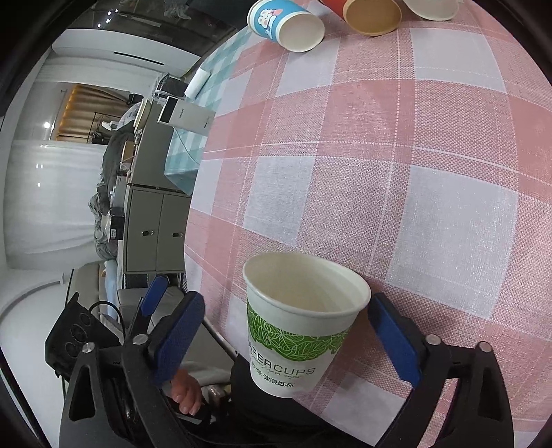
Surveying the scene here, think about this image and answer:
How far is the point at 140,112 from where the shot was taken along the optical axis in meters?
0.704

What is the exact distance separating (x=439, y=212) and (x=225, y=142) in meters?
0.263

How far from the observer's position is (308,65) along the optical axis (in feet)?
0.560

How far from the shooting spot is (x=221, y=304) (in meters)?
0.253

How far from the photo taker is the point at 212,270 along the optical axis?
0.266 meters

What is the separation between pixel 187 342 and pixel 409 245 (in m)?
0.136

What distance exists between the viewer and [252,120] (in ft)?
0.735

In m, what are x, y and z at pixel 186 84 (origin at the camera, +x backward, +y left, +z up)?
(-1.140, 0.732, 1.145)

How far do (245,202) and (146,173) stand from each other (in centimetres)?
90.8

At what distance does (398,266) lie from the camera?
0.120 metres

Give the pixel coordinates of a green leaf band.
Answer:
[296,344]

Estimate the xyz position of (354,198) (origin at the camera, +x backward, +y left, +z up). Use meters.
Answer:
(-0.139, -0.049, 0.027)

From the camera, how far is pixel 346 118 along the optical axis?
144mm

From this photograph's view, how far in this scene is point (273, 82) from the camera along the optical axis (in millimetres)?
206

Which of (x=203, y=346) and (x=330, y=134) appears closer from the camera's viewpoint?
(x=330, y=134)

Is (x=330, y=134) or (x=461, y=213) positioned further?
(x=330, y=134)

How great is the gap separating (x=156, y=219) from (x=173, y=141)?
1.338 feet
